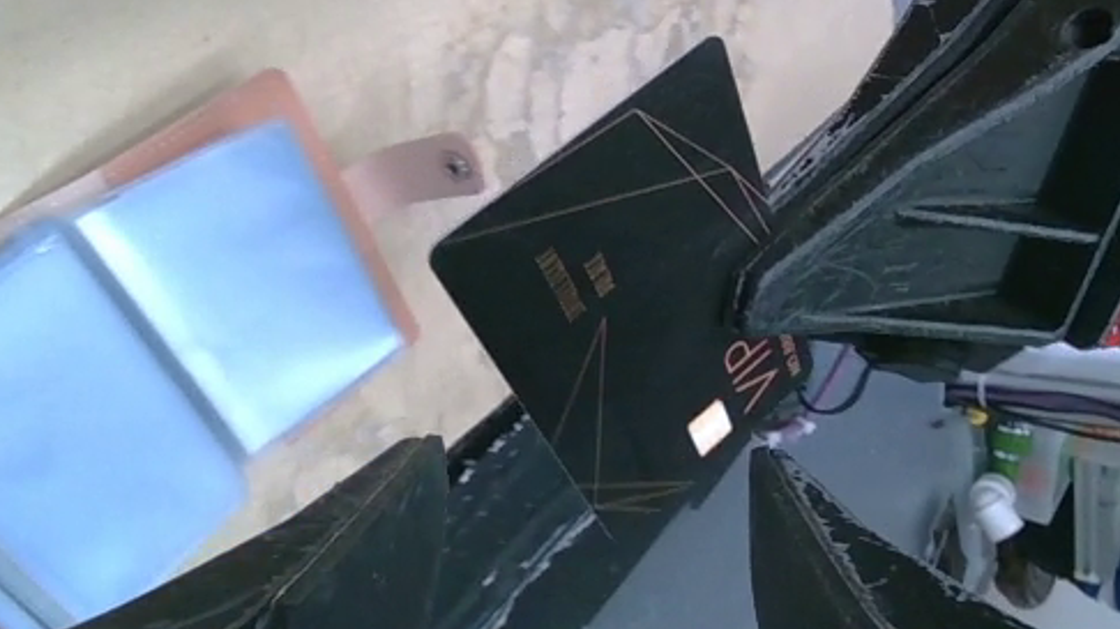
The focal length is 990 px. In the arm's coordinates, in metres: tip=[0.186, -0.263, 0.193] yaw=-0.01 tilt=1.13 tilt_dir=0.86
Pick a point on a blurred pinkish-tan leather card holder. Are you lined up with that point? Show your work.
Blurred pinkish-tan leather card holder: at (47, 360)
Going straight down, the gripper lands at: (52, 358)
Error right in the picture ~ -0.001 m
Error up in the picture ~ 0.000 m
Picture right, in the arm's axes = (cos(yaw), sin(yaw)) = (cos(-0.01), sin(-0.01)) = (1.000, -0.010)
Picture up, in the arm's axes = (-sin(yaw), cos(yaw)) = (0.010, 1.000)
Move = error right * picture right + error up * picture up = -0.001 * (1.000, -0.010) + 0.000 * (0.010, 1.000) = (-0.001, 0.000) m
New position = tip + move = (0.186, -0.263) + (-0.001, 0.000) = (0.185, -0.263) m
Length of the move = sqrt((-0.001)**2 + 0.000**2) = 0.001 m
Lined up (within 0.02 m)? 0.001 < 0.02, so yes
